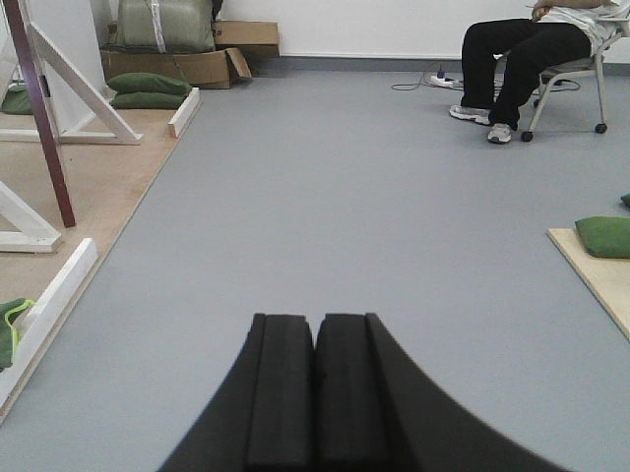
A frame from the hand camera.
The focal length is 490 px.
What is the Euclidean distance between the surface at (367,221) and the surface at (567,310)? about 0.8 m
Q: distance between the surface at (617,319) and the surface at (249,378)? about 1.6 m
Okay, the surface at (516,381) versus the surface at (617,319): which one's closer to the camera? the surface at (516,381)
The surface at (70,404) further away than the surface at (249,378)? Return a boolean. true
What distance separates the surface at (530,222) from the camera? about 1.9 m
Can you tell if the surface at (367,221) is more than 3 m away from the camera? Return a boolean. false
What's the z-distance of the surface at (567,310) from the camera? about 1.5 m
